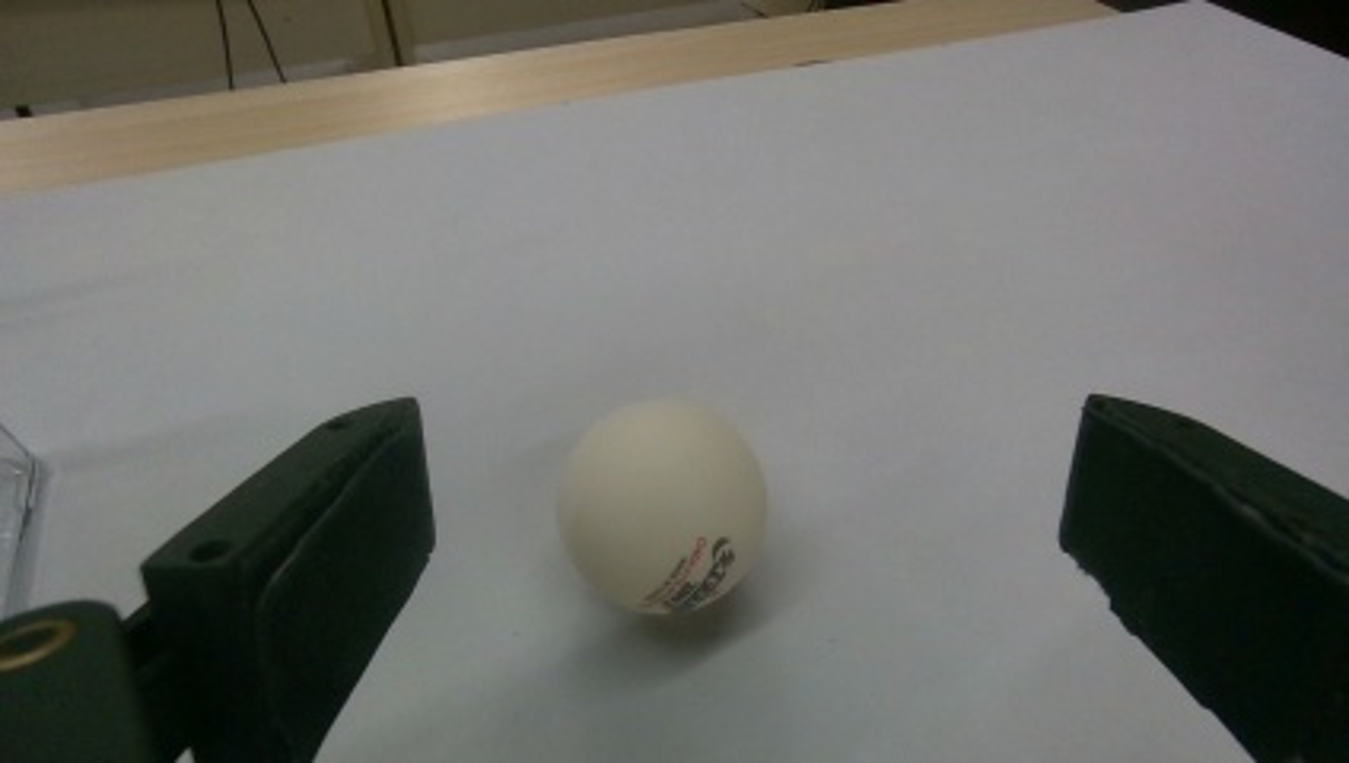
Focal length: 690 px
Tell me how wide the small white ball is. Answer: 38mm.
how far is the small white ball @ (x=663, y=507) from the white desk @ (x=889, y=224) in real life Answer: 158mm.
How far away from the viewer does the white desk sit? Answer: 234mm.
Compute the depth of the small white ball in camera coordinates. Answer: 117mm.
